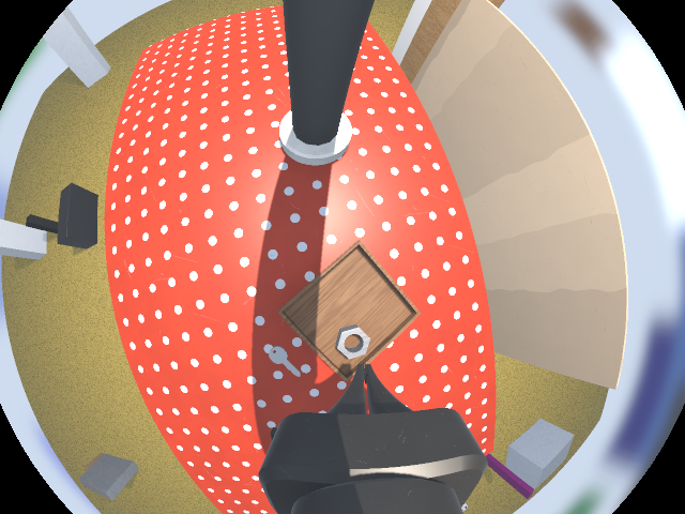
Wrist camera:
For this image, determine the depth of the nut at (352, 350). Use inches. 9.4
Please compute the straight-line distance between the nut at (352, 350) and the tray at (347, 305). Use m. 0.051
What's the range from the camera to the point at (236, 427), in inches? 8.7
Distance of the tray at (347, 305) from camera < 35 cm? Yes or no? yes
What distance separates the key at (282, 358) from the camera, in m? 0.237
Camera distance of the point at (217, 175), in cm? 24.7
